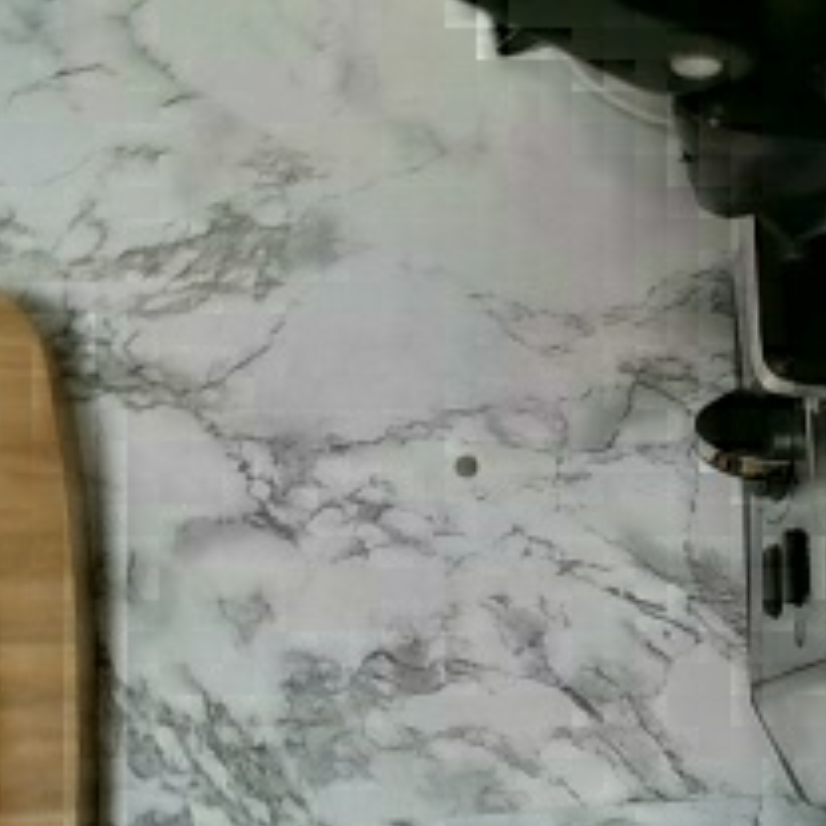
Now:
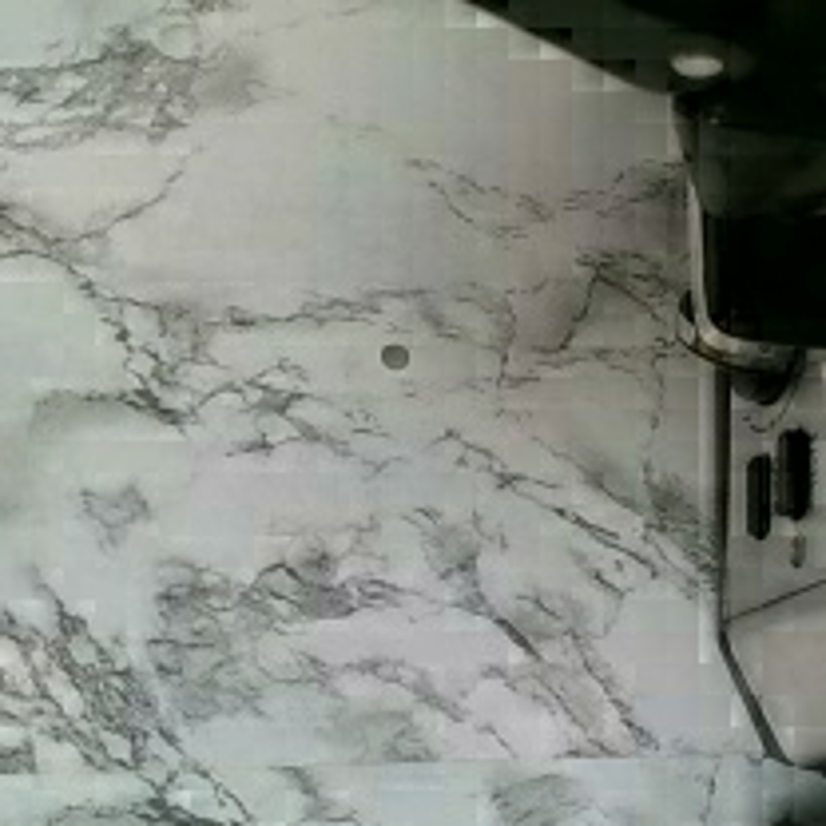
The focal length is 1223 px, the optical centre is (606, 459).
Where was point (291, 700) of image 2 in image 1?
[395, 765]
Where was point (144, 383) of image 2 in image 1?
[263, 505]
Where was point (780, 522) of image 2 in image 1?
[787, 606]
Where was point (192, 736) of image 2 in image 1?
[316, 798]
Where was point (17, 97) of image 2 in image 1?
[143, 272]
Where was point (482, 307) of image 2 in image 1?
[538, 416]
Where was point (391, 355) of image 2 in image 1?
[463, 465]
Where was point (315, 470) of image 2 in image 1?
[405, 569]
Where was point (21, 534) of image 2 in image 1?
[171, 638]
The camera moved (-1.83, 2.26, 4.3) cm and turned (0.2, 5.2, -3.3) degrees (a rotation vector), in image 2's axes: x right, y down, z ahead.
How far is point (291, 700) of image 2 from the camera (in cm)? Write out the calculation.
In image 1: (395, 765)
Lens distortion: small
Corrected for the turn = (395, 765) rotated by (-0.2, -5.2, 3.3) degrees = (260, 760)
Disparity in y = 760 - 700 = 60 px
Pixels from centre = 760 - 459 = 301 px
Depth = (focal length × move down - pixels from centre × move ahead) / disparity = (1223 × 2.26 - 301 × 4.3) / 60 = (2763.98 - 1294.3) / 60 = 1469.68 / 60 = 24.5 cm
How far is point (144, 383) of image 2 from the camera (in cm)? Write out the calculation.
In image 1: (263, 505)
Lens distortion: small
Corrected for the turn = (263, 505) rotated by (-0.2, -5.2, 3.3) degrees = (138, 487)
Disparity in y = 487 - 383 = 104 px
Pixels from centre = 487 - 459 = 28 px
Depth = (focal length × move down - pixels from centre × move ahead) / disparity = (1223 × 2.26 - 28 × 4.3) / 104 = (2763.98 - 120.4) / 104 = 2643.58 / 104 = 25.4 cm
